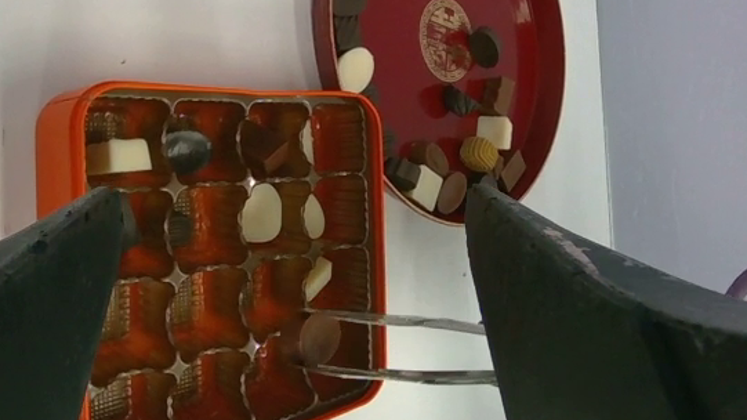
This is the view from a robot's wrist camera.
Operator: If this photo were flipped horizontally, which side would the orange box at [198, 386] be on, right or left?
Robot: right
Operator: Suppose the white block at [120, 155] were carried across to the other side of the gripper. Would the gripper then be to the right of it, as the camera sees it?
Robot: no
